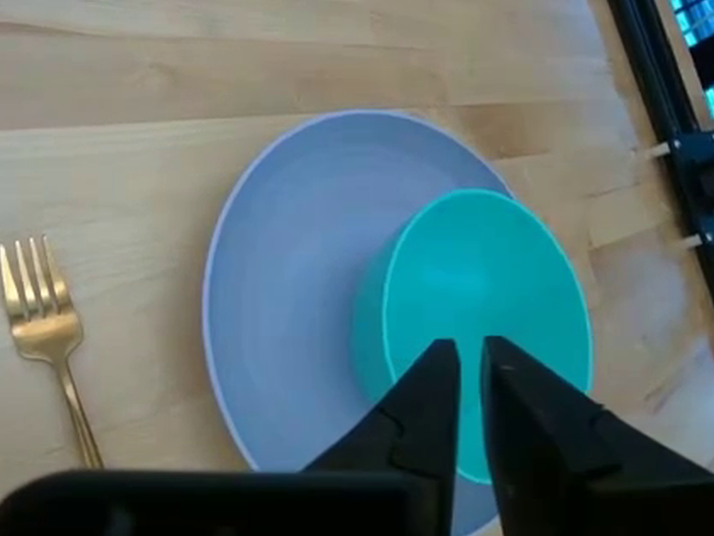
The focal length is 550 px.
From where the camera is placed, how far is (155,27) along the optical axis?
302 mm

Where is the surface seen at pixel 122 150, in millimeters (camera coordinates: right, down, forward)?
(-115, -58, 280)

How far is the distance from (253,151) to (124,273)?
99 mm

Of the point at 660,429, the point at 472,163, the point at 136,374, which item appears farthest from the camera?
the point at 660,429

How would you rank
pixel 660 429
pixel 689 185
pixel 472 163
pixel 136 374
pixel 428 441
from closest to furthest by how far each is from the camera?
pixel 428 441
pixel 136 374
pixel 472 163
pixel 660 429
pixel 689 185

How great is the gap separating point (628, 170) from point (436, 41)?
0.856 feet

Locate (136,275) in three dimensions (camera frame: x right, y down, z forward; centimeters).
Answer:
(-10.4, 0.4, 27.0)

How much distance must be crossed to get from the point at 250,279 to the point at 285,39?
0.523ft

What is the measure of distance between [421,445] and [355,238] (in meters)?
0.278

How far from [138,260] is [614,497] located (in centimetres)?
25.9

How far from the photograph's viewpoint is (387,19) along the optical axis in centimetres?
40.1

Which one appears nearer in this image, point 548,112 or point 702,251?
point 548,112

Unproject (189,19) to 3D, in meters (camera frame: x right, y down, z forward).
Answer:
(-0.094, -0.140, 0.315)

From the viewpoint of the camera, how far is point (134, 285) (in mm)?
269

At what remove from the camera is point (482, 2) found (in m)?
0.471

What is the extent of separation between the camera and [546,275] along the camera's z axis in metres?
0.326

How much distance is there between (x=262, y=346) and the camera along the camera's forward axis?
0.290m

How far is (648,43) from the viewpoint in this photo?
61.1 centimetres

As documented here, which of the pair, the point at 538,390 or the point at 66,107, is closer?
the point at 538,390

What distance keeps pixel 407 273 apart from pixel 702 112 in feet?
1.825

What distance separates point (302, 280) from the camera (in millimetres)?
313

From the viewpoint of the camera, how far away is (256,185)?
29.0 centimetres

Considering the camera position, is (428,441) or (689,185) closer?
(428,441)
